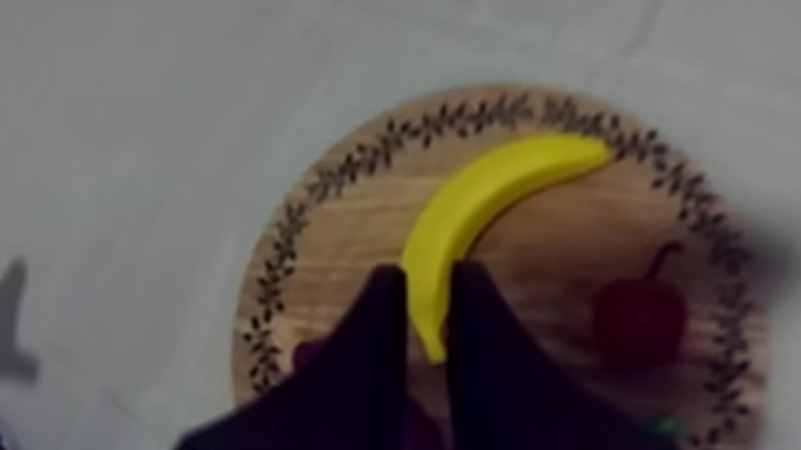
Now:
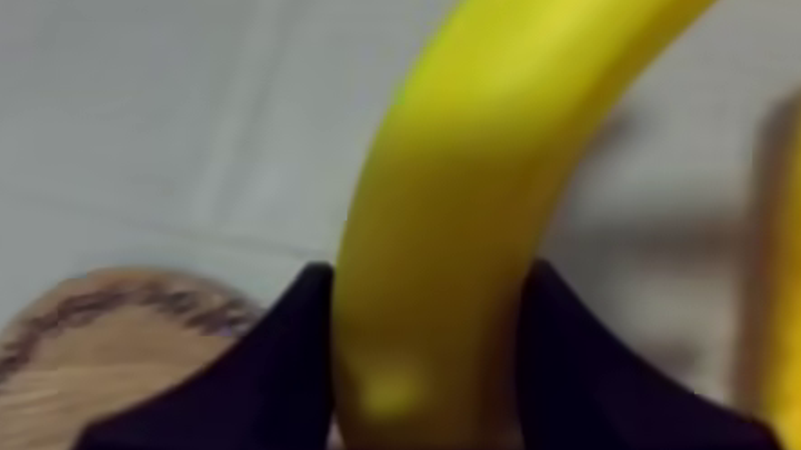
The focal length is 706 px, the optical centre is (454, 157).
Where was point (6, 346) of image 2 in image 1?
[342, 154]
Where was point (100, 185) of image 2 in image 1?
[482, 11]
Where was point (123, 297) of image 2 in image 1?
[509, 118]
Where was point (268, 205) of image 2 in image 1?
[676, 55]
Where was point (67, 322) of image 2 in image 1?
[431, 137]
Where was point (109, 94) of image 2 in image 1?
out of view
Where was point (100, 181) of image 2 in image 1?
[482, 7]
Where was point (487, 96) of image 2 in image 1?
moved
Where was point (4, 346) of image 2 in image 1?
[340, 154]
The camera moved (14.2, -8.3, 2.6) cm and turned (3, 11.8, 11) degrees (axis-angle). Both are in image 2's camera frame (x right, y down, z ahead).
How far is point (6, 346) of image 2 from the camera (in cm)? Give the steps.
Same point in image 1: (342, 154)
Lens distortion: too large to triangulate
Estimated depth ≈ 38.3 cm
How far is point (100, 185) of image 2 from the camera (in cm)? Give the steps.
Same point in image 1: (482, 11)
Lens distortion: too large to triangulate
Estimated depth ≈ 42.2 cm
